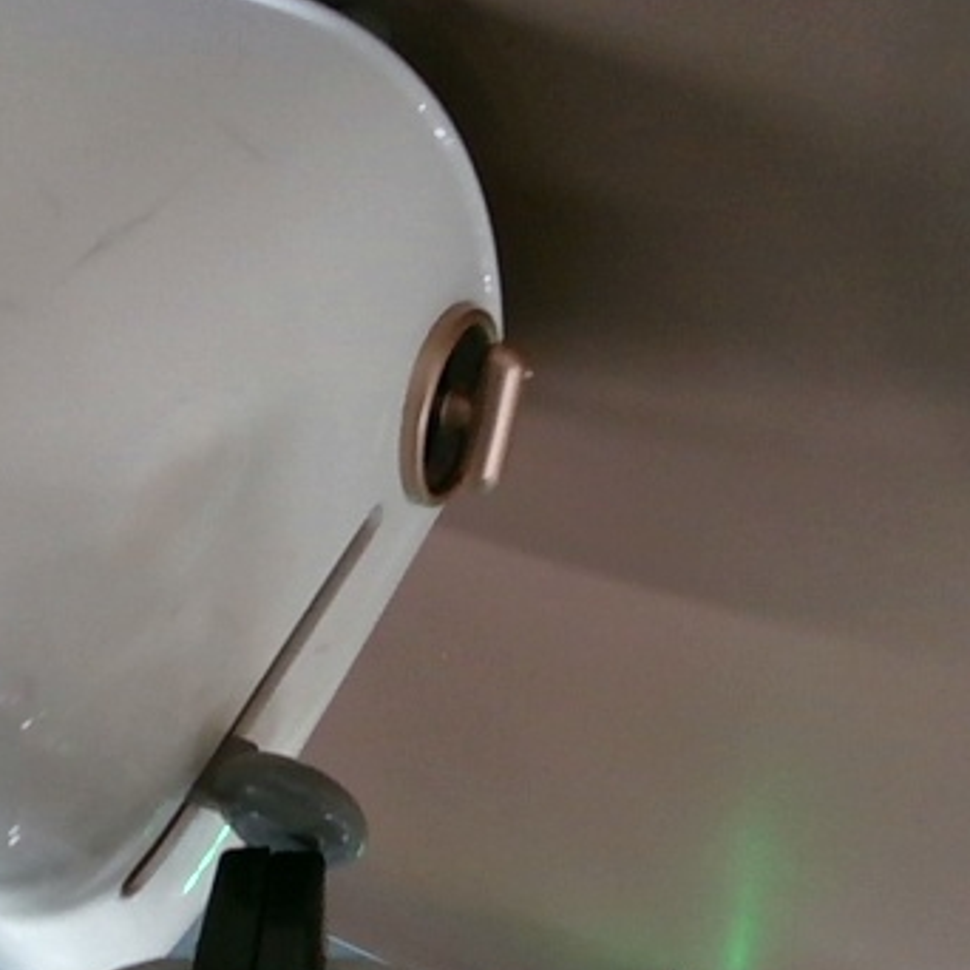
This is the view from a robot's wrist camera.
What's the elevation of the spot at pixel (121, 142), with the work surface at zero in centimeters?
6.4

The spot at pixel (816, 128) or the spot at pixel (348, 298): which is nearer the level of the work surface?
spot at pixel (816, 128)

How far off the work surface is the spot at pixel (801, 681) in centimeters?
0.0

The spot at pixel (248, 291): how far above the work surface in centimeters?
7.6

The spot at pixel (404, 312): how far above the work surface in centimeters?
4.9

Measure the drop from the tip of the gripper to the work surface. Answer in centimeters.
14.0

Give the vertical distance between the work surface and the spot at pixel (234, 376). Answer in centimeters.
8.8

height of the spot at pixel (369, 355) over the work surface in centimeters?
6.2

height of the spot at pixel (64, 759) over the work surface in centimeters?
14.4

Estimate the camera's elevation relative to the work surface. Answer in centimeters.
18.0

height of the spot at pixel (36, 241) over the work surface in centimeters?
8.9

